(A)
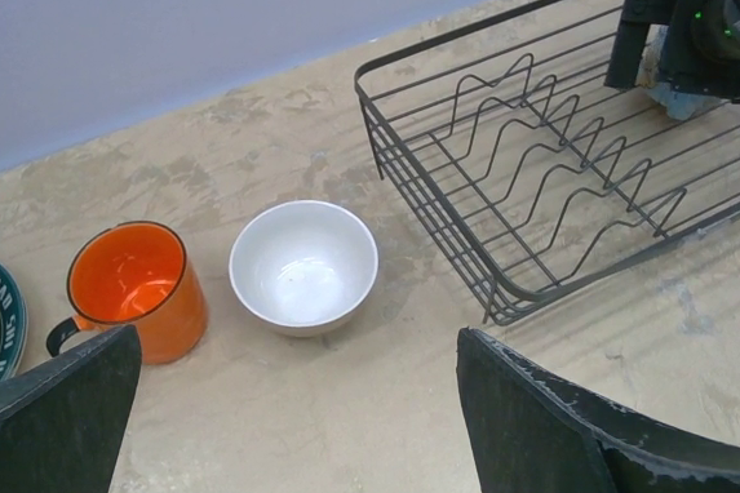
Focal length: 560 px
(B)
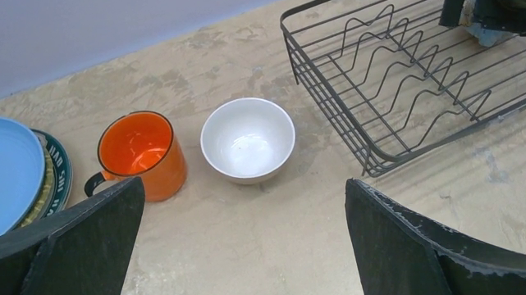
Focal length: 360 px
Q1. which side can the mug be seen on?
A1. left

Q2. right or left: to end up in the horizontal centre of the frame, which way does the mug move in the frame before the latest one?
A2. right

